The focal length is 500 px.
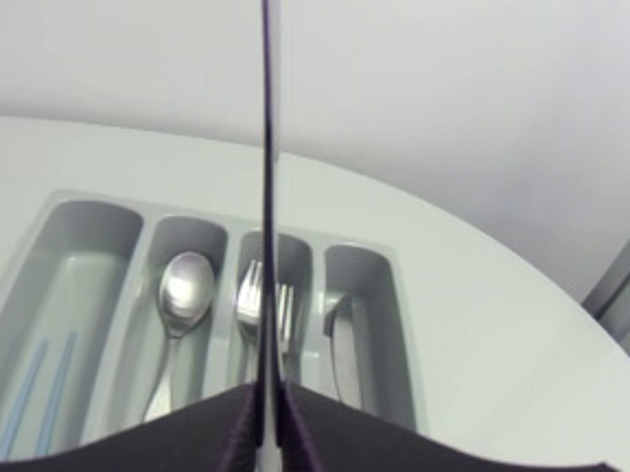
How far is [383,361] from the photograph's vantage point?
35.6 cm

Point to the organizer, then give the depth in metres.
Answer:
(88, 248), 0.381 metres

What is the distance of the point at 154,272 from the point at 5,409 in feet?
0.505

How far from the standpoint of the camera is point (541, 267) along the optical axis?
80.8 centimetres

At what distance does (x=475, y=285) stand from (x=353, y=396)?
219mm

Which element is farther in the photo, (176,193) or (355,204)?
(355,204)

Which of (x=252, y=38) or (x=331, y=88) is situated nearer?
(x=252, y=38)

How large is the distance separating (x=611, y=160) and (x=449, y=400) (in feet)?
1.712

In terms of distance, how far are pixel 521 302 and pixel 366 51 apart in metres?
0.329

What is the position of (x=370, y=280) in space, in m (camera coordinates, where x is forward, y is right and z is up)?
(0.410, 0.046, -0.037)

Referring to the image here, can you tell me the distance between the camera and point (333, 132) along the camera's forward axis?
61.5 cm

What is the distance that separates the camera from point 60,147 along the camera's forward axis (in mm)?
498

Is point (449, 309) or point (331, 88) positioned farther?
point (331, 88)

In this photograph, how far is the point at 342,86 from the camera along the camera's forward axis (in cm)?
57.4

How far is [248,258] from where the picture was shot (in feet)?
1.284

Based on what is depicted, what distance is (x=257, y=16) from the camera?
50.9cm

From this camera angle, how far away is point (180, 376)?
32.5 cm

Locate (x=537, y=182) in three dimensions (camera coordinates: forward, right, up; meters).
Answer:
(0.690, 0.332, 0.082)
